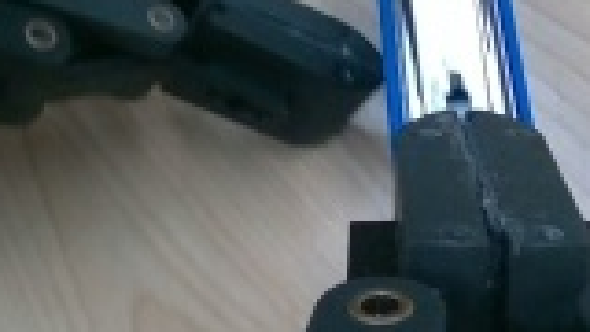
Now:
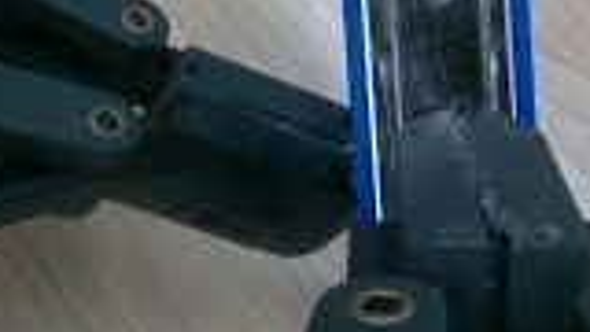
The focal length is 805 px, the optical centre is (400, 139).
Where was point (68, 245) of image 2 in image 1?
[122, 132]
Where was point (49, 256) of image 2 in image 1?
[106, 142]
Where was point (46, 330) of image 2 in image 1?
[106, 203]
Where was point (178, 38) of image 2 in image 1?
out of view
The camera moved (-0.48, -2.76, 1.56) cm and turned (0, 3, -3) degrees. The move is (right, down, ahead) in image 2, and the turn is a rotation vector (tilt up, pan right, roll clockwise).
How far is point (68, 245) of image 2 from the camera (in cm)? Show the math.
Match in image 1: (122, 132)
Lens distortion: small
Corrected for the turn = (122, 132) rotated by (0, -3, 3) degrees = (75, 116)
Parallax in y = 116 - 245 = -129 px
Pixels from centre = 116 - 139 = -23 px
Depth = (focal length * move down - pixels from centre * move ahead) / parallax = (805 * (-2.76) - (-23) * 1.56) / (-129) = (-2221.8 - (-35.88)) / (-129) = -2185.92 / (-129) = 16.9 cm
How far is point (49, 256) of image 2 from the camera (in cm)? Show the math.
Match in image 1: (106, 142)
Lens distortion: small
Corrected for the turn = (106, 142) rotated by (0, -3, 3) degrees = (58, 125)
Parallax in y = 125 - 256 = -131 px
Pixels from centre = 125 - 139 = -14 px
Depth = (focal length * move down - pixels from centre * move ahead) / parallax = (805 * (-2.76) - (-14) * 1.56) / (-131) = (-2221.8 - (-21.84)) / (-131) = -2199.96 / (-131) = 16.8 cm
